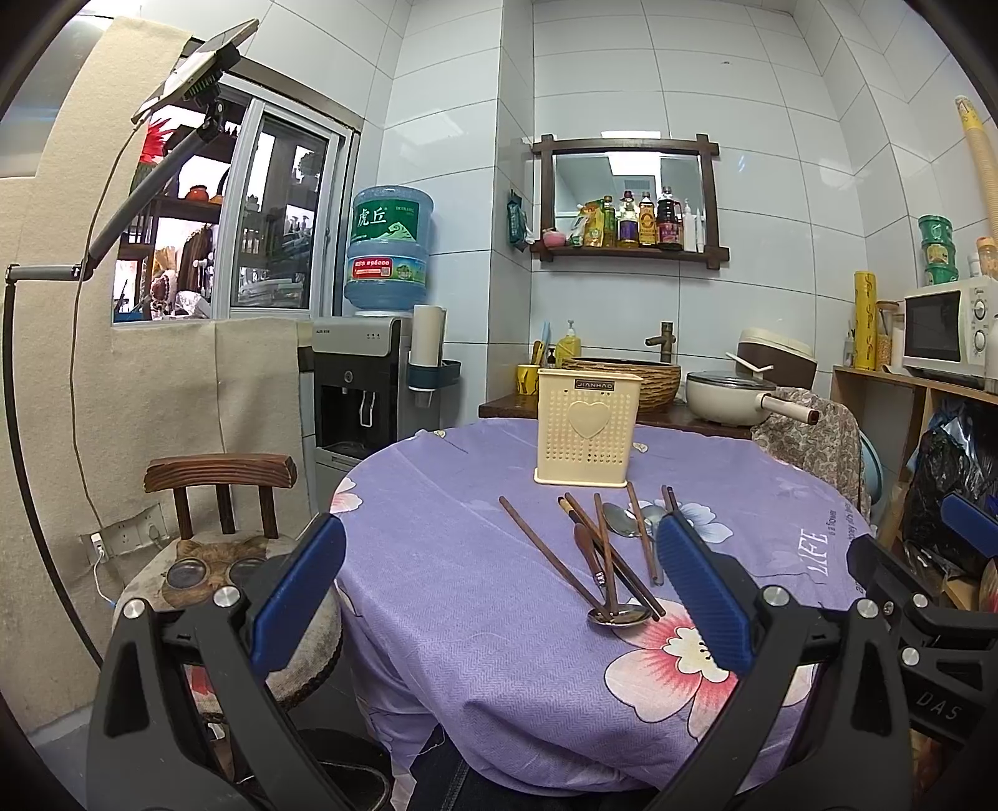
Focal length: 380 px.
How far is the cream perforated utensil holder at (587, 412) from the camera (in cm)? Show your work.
Real size: about 13.1 cm
Opposite edges: (538, 425), (632, 431)
Size in the image = sqrt((632 - 538)^2 + (431 - 425)^2) = 94 px
Distance from the camera = focal length * real size / size in the image = 380 * 13.1 / 94 = 53.0 cm
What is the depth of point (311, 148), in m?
1.008
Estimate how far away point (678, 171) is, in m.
1.219
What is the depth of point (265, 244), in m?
0.994
